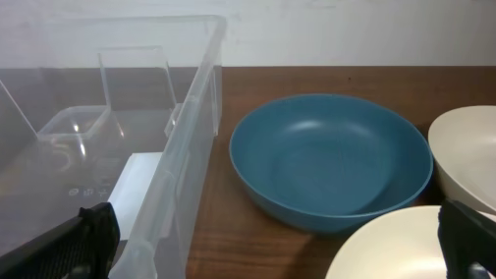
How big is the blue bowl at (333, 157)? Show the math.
Actual span ≈ 18.9 cm
Edges: (233, 164), (432, 164)
Span in pixels = 432 - 233 = 199 px
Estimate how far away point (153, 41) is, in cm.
44.1
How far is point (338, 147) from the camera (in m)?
0.389
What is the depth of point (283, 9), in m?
0.566
